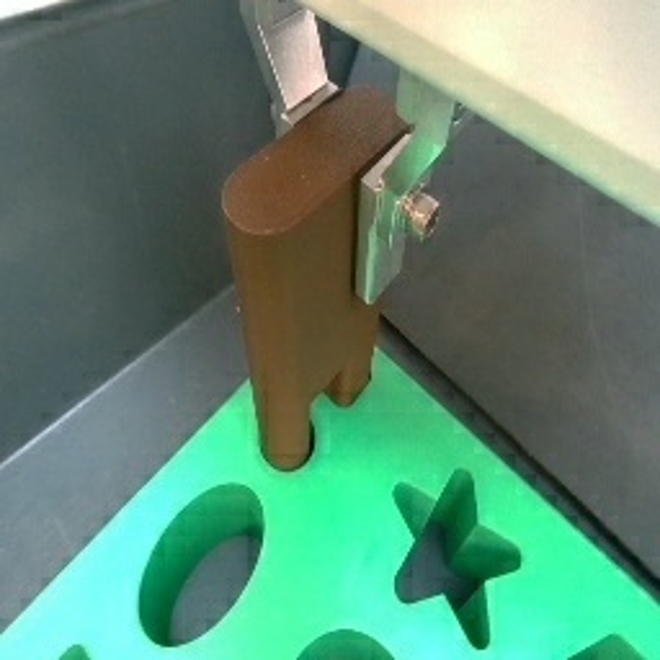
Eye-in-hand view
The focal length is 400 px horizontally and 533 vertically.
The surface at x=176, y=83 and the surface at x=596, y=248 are 258 mm apart.
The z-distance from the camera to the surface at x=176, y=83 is 240 mm.
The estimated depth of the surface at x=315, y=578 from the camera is 163 mm.
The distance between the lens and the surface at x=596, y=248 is 230 mm.
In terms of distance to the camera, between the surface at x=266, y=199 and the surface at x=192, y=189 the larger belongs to the surface at x=192, y=189.
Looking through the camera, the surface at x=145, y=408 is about 253 mm away.
